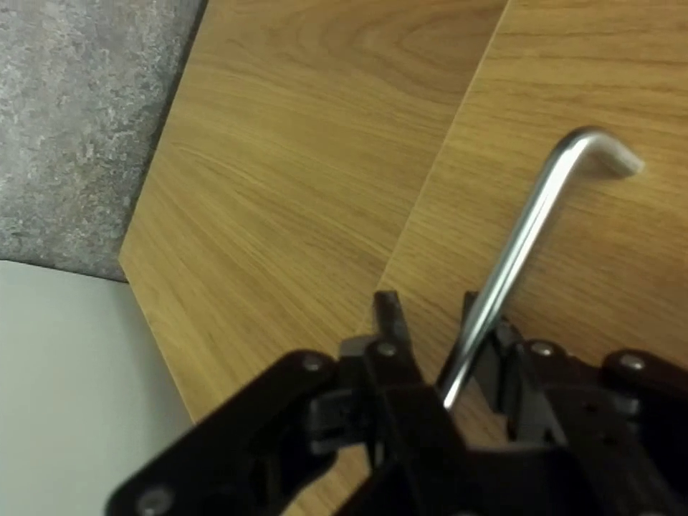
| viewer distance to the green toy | not in view |
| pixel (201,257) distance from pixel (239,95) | 16 cm |
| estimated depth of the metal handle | 15 cm |
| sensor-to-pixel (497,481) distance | 9 cm |
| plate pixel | no plate in this image |
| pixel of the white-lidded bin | not in view |
